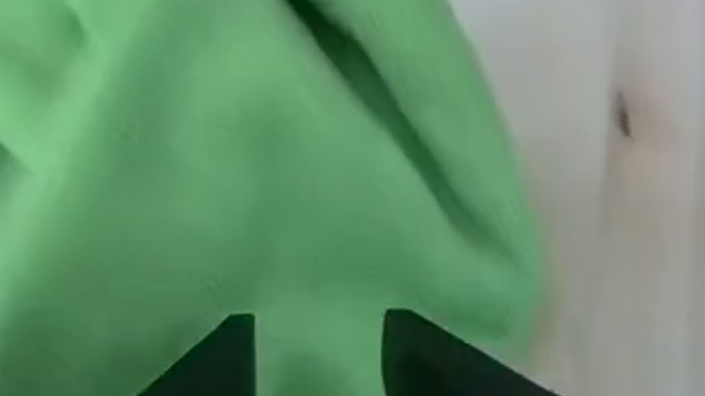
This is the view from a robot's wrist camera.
wrist cam up-down from the tool axis to the green towel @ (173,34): up by 45 mm
the green towel lateral position vs fingertips: left by 26 mm
the green towel forward separation from the fingertips along the approach axis: 43 mm
